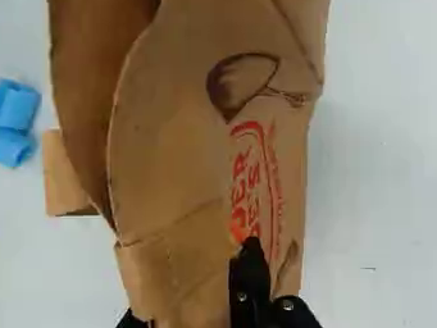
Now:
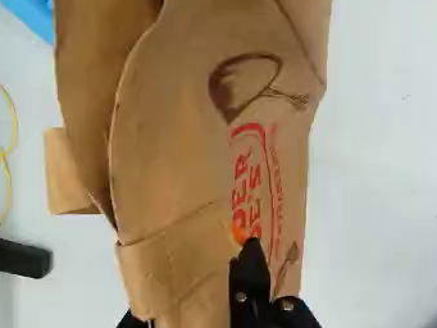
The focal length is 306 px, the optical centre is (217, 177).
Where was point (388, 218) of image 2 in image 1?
out of view
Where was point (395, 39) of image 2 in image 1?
out of view
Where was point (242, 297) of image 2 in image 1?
on the gripper
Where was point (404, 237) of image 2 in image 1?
out of view
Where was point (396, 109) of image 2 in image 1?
out of view
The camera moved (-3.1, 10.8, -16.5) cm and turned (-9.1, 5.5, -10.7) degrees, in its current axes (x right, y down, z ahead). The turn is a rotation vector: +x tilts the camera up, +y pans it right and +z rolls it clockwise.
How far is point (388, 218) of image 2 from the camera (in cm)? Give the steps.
In image 1: out of view, so can't triangulate
Estimated depth ≈ 57.6 cm
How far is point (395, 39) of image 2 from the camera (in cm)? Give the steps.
In image 1: out of view, so can't triangulate
Estimated depth ≈ 52.1 cm
